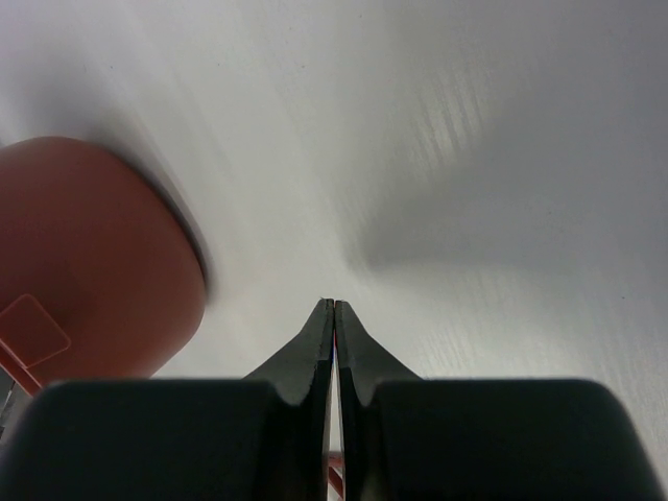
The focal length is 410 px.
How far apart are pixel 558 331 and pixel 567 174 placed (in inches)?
2.02

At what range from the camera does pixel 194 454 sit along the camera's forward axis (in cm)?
3.0

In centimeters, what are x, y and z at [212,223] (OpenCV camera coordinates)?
(-6.2, -1.5, 20.0)

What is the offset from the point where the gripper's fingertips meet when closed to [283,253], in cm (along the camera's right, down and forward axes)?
(-2.2, -2.0, 3.1)

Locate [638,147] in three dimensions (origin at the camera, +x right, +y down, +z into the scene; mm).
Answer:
(65, -23, 87)

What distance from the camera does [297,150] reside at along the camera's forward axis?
0.466 feet

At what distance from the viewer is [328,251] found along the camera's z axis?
16.3 cm

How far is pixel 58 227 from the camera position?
0.168m

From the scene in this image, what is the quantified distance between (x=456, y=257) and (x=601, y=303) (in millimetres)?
41

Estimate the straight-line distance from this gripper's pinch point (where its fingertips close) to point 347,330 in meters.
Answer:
0.040

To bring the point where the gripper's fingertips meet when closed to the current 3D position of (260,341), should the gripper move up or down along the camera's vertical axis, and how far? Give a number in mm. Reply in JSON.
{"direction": "down", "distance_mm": 33}

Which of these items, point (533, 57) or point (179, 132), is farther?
point (179, 132)

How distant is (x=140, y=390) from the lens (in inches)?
1.32

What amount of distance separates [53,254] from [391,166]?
139mm

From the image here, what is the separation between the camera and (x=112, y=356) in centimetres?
17.9

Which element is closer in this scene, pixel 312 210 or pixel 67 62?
pixel 312 210

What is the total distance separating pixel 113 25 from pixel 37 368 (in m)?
0.136

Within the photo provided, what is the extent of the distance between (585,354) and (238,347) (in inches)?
7.99

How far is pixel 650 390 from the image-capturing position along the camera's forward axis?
11.8 centimetres

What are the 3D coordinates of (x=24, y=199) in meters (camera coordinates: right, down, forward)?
(-0.130, -0.023, 0.167)

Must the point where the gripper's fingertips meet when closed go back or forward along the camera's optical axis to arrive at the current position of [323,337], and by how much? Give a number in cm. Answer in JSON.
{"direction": "back", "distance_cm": 4.5}

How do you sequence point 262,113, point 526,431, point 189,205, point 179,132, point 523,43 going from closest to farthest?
point 526,431
point 523,43
point 262,113
point 179,132
point 189,205

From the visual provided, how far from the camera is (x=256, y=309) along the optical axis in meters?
0.224

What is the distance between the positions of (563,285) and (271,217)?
0.110 meters

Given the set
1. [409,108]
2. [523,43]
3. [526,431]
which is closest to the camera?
[526,431]

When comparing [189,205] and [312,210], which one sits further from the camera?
[189,205]

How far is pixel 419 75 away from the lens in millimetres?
105
